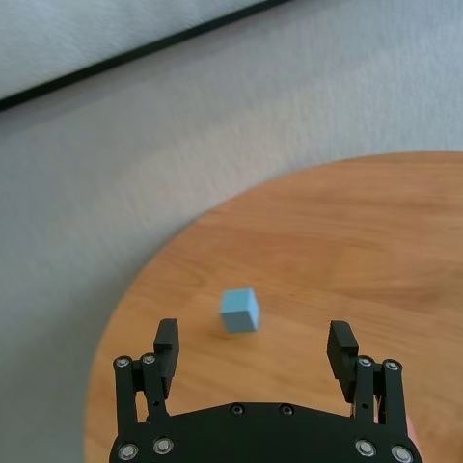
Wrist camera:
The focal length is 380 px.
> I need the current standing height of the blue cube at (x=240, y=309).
31 mm
